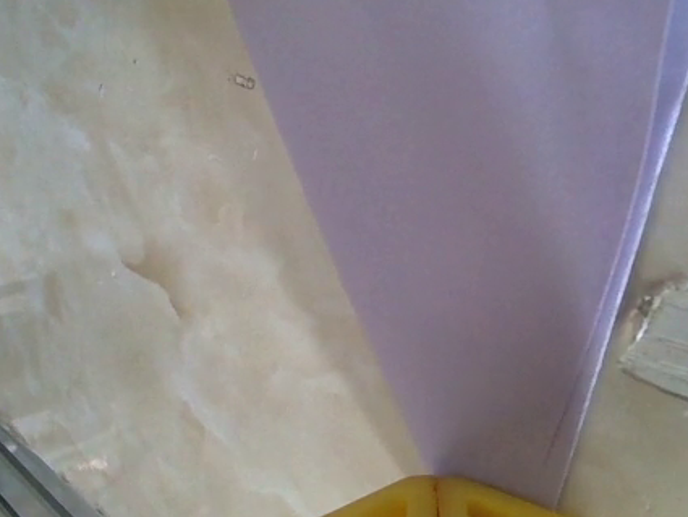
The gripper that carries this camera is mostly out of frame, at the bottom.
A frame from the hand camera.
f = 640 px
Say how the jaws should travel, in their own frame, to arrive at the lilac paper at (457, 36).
right: 0.2 cm / up: 6.4 cm / forward: 1.3 cm

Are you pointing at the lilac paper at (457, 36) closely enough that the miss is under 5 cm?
no

